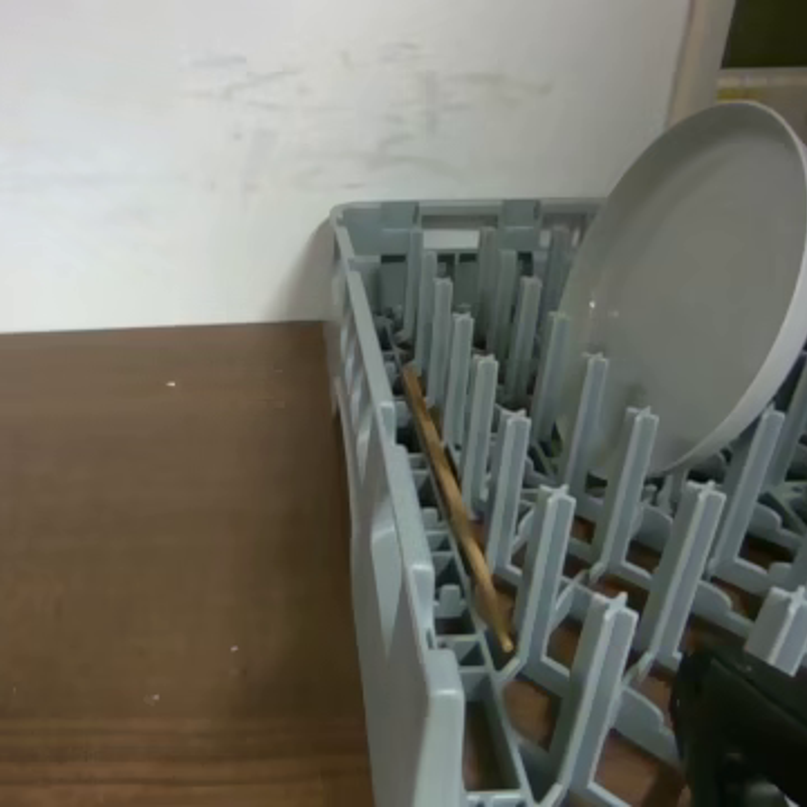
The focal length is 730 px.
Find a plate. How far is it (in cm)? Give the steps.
Position in the image: (705, 254)
Endpoints: (600, 477), (779, 120)
Size in pixels = sqrt((779 - 600)^2 + (477 - 120)^2) = 399 px
Physical size: about 17.8 cm
Distance = focal length * physical size / size in pixels = 730 * 17.8 / 399 = 32.6 cm
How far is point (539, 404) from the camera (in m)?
0.428
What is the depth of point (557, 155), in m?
0.570
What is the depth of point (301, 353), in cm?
57.1
